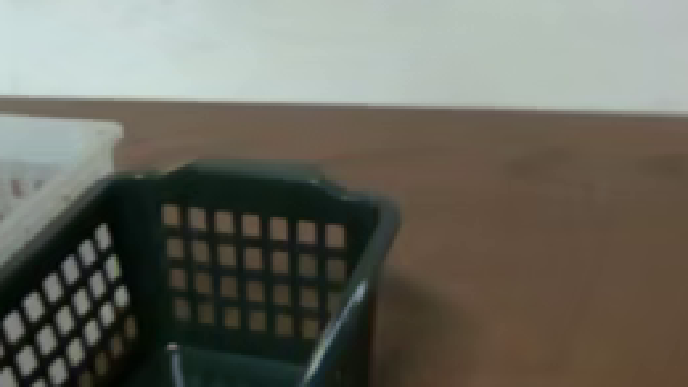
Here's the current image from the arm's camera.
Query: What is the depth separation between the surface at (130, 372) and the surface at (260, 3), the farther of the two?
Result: around 216 millimetres
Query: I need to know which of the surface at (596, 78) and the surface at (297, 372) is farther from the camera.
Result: the surface at (596, 78)
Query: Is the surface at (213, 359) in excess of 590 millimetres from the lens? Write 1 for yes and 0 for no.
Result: 0
